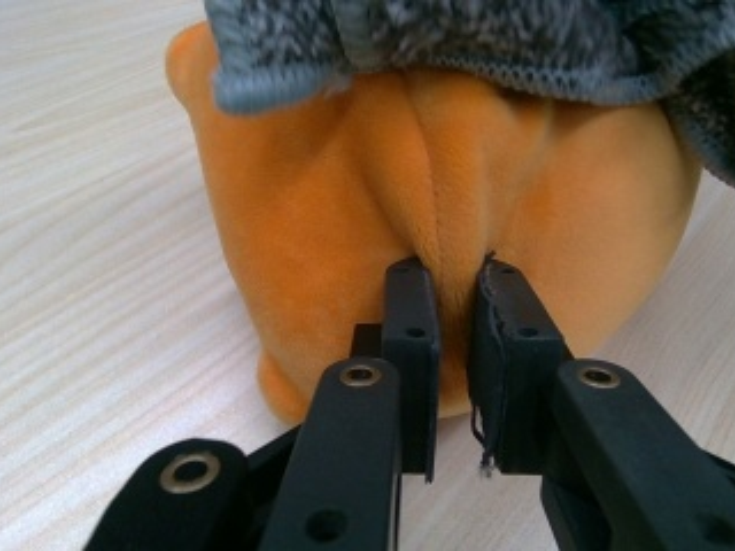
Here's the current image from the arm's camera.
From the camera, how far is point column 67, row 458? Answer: roughly 5.5 inches
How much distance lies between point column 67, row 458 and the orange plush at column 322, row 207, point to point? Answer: roughly 4.1 inches
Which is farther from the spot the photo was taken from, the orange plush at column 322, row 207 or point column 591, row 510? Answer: the orange plush at column 322, row 207
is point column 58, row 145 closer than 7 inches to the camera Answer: no
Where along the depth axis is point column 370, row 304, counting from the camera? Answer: roughly 4.0 inches
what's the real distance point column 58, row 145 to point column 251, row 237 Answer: roughly 6.8 inches
